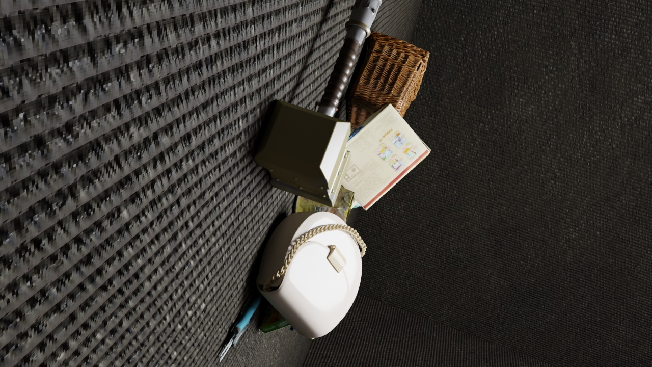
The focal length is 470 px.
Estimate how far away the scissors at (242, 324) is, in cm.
80.7
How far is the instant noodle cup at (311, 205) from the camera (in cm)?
98.2
